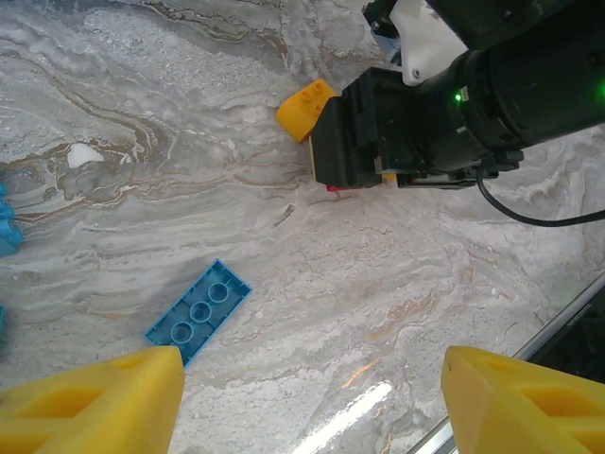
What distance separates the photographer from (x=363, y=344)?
281 millimetres

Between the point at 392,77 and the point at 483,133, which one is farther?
the point at 392,77

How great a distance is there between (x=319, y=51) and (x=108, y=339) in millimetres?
307

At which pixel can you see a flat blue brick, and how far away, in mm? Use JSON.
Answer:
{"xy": [198, 310], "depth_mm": 232}

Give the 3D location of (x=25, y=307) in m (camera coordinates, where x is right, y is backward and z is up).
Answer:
(-0.166, -0.217, -0.047)

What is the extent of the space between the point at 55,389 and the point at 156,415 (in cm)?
2.1

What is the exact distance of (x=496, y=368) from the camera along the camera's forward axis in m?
0.076

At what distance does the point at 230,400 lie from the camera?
23.8cm

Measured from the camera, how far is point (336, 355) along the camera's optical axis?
27.1 centimetres

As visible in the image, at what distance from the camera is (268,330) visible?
0.260 meters

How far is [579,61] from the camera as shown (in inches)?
5.50

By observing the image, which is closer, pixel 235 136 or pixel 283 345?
pixel 283 345

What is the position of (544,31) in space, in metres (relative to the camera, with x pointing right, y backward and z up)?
(0.096, -0.148, 0.079)

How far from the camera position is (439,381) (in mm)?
292

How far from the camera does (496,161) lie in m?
0.196

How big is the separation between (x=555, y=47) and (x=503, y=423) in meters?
0.147

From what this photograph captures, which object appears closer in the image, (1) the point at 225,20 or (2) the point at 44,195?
(2) the point at 44,195

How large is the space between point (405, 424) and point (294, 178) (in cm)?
20.6
